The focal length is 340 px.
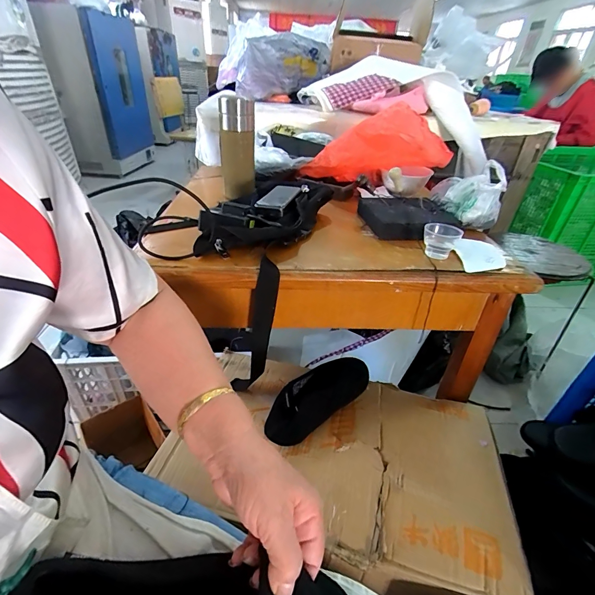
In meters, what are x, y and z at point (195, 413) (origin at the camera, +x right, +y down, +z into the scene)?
(-0.090, 0.102, 0.298)

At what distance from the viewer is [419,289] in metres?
0.505

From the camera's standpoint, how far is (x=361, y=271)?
49.2 cm

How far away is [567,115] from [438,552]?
2363mm

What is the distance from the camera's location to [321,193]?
63.8 centimetres

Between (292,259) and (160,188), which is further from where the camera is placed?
(160,188)

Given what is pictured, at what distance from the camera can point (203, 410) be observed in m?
0.297

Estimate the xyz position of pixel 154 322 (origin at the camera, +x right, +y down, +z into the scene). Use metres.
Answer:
(-0.141, 0.025, 0.333)

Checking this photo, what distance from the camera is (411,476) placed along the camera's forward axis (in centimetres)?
51.9

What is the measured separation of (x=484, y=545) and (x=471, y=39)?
152.8 cm

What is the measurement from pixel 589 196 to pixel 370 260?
147.1cm

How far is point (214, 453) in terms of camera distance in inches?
10.95

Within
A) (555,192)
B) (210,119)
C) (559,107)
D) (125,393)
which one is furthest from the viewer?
(559,107)

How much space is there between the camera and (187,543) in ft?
1.025

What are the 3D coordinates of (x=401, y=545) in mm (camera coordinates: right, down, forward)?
(141, 338, 460)

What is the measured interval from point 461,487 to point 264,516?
1.347 ft

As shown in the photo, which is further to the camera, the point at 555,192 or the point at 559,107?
the point at 559,107

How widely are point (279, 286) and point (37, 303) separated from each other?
1.049 feet

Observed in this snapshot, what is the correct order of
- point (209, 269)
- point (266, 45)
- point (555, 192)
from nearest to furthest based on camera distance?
point (209, 269) < point (266, 45) < point (555, 192)

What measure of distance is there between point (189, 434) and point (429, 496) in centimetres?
38.9

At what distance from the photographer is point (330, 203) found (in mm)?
726

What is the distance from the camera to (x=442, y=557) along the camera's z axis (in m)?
0.452

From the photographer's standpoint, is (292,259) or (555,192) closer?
(292,259)
